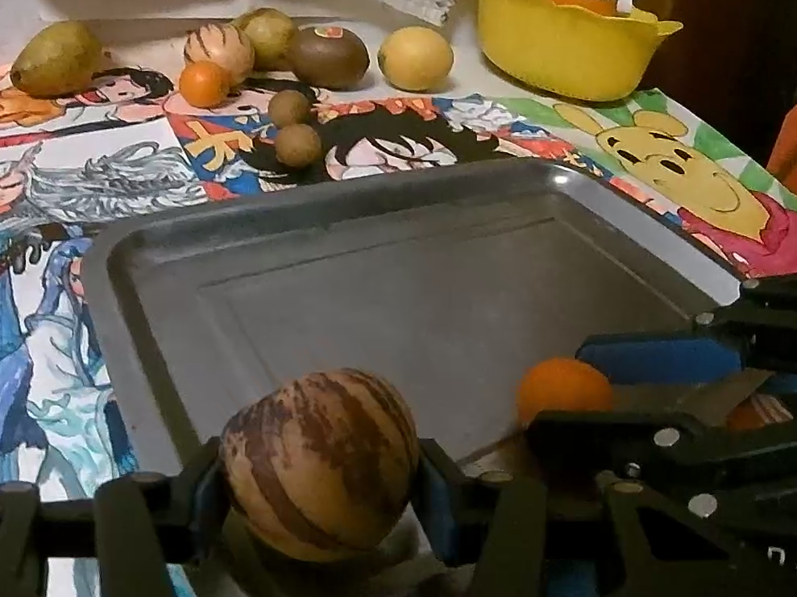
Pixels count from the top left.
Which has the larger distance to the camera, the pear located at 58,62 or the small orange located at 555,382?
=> That would be the pear.
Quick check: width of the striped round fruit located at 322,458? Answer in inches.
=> Close to 1.7 in.
